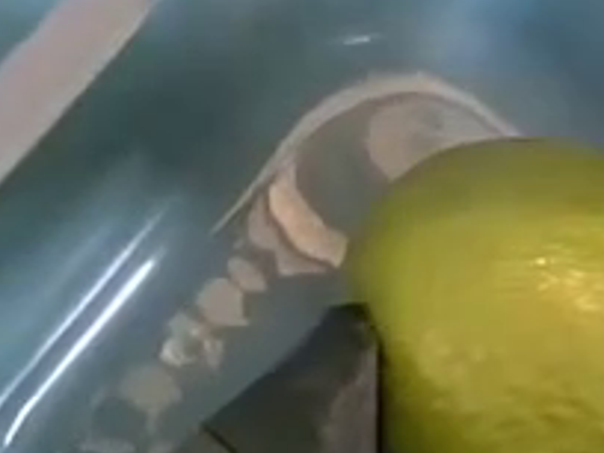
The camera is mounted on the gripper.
**Give me the range from the camera to the point at (578, 226).
A) 55.1 centimetres B) 30.6 centimetres C) 16.9 centimetres D) 9.4 centimetres**
D)

**Tell me the distance between the camera and the point at (16, 4).
A) 8.9 centimetres B) 4.2 centimetres**
A)

**Which is closer to the camera if you compare the point at (232, 125) and the point at (528, 223)?
A) the point at (232, 125) B) the point at (528, 223)**
B)

**How much depth separates the point at (439, 339) from the point at (232, 7)?
A) 3.2 centimetres B) 2.0 centimetres C) 1.3 centimetres D) 0.8 centimetres**
A)

**How far from the camera would you say the point at (327, 105) is?
A) 15.8 centimetres B) 50.5 centimetres C) 28.3 centimetres**
A)

**Find the distance between the point at (232, 7) and the point at (578, 226).
A) 5.5 centimetres B) 2.7 centimetres**
A)

